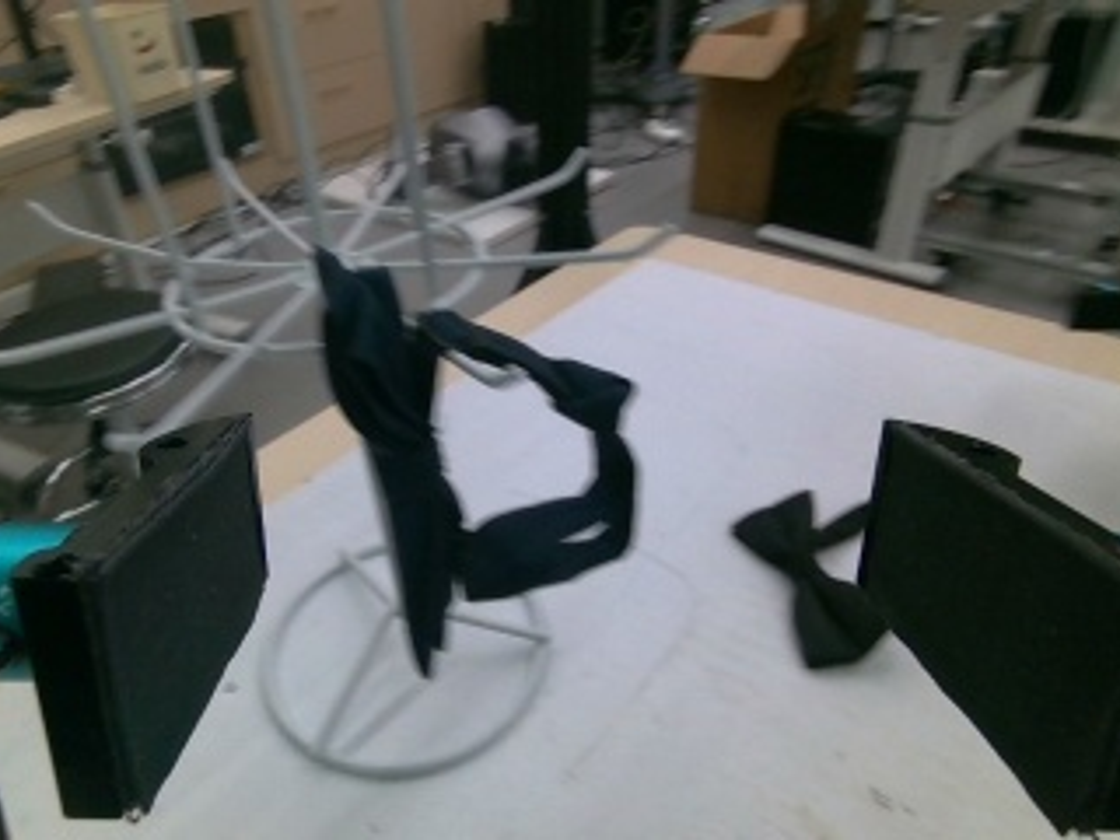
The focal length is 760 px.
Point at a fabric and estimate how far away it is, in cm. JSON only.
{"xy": [533, 547], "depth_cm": 21.9}
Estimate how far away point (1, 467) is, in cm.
149.7
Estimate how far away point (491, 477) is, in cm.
46.8
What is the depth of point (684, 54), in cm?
324.2
